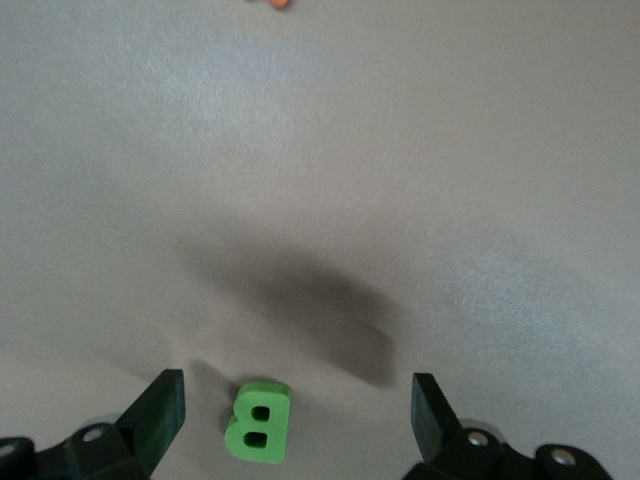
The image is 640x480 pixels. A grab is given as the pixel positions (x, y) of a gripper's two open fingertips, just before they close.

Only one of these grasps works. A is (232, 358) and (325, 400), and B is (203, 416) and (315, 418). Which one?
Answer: B

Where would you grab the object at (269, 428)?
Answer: [[202, 413], [314, 422]]

